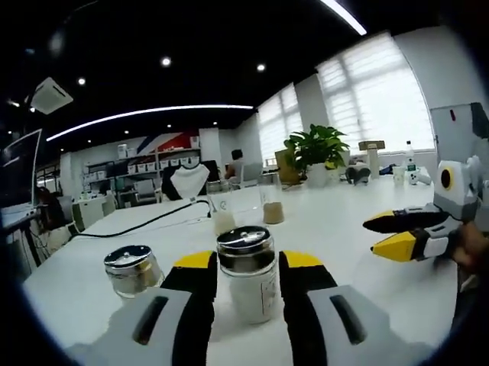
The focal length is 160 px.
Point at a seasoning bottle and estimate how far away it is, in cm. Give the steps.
Location: (269, 181)
Opposite edges: (260, 200), (280, 197)
Size in the image = √((280 − 260)² + (200 − 197)²) = 20 px
Physical size ≈ 4.8 cm
Depth = focal length × physical size ÷ size in the image = 160 × 4.8 ÷ 20 = 38.4 cm
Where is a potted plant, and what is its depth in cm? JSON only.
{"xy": [315, 152], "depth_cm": 83.4}
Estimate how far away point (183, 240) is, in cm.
32.6
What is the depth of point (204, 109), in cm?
429.5
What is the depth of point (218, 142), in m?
5.18
